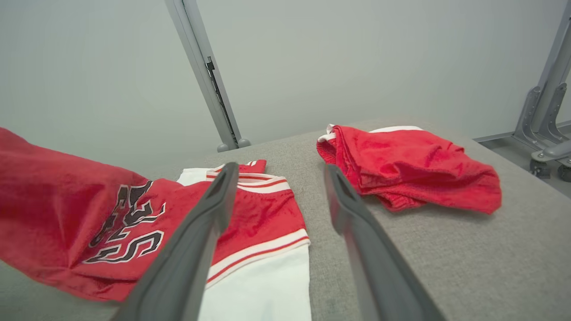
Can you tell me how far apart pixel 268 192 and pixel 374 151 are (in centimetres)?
12.6

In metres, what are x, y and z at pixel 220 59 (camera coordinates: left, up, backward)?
(0.171, 0.266, -0.578)

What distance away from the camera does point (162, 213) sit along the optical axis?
0.733 ft

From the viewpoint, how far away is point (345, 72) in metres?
0.616

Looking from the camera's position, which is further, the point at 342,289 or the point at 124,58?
the point at 124,58

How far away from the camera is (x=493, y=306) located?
13.8 cm

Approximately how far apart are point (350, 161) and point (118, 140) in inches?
29.06

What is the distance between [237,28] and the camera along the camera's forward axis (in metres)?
0.543

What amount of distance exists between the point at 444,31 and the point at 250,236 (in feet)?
2.384

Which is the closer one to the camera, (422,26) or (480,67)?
(422,26)

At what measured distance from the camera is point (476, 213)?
0.199 metres

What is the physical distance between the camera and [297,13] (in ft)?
1.752

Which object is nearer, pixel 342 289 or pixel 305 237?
pixel 342 289

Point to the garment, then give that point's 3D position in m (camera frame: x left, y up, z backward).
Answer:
(66, 223), at (0.200, -0.059, -0.191)

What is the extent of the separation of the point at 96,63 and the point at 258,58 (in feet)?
1.399

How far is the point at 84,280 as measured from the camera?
0.181 meters

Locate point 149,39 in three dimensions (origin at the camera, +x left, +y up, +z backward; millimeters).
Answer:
(338, 302, -535)

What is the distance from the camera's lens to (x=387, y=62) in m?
0.607
